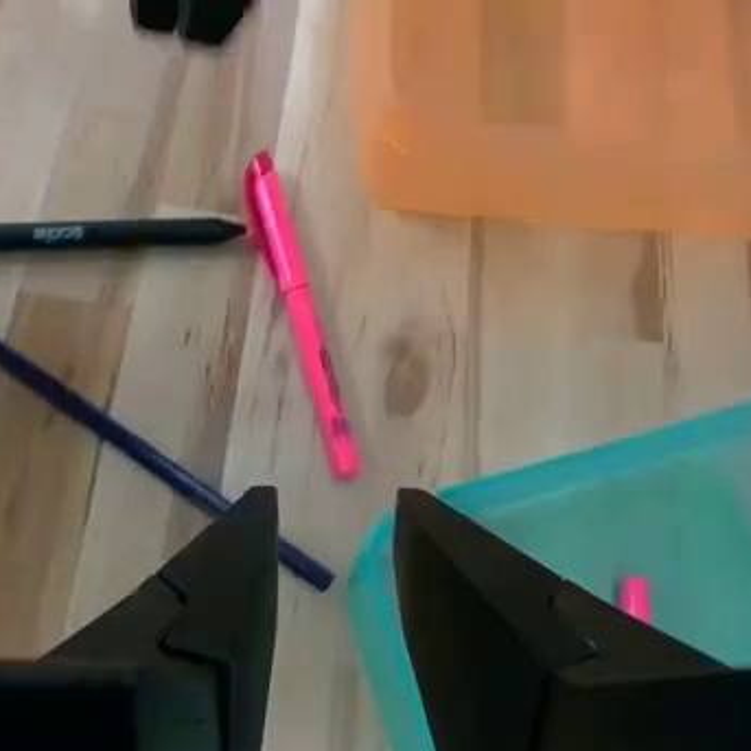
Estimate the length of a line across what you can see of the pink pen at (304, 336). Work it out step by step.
Actual size ≈ 13.5 cm
Edge pixels: (254, 159), (345, 479)
Apparent size = √((345 - 254)² + (479 - 159)²) = 333 px
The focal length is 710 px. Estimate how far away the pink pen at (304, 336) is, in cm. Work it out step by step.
Depth = focal length · actual size / apparent size = 710 · 13.5 / 333 = 28.8 cm
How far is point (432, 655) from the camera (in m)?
0.088
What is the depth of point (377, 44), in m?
0.327
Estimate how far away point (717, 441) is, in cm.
29.2
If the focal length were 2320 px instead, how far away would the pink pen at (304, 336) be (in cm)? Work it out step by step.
Depth = focal length · actual size / apparent size = 2320 · 13.5 / 333 = 94.1 cm
